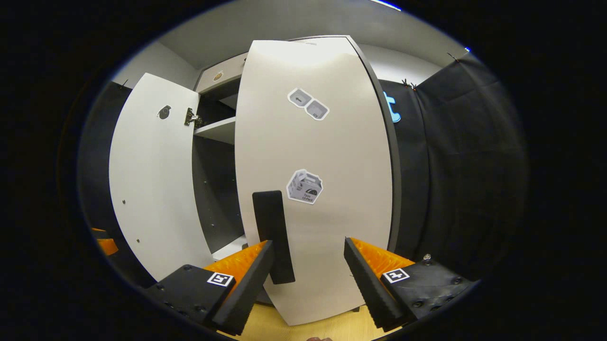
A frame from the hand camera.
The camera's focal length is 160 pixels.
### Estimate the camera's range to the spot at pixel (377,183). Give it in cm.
23.4 centimeters

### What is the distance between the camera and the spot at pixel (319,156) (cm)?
22.8 centimeters

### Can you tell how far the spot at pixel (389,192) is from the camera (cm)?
23.4 centimeters

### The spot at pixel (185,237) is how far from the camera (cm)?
27.2 centimeters

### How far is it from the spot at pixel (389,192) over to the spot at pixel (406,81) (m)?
1.332 meters

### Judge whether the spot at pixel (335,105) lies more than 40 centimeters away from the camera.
no

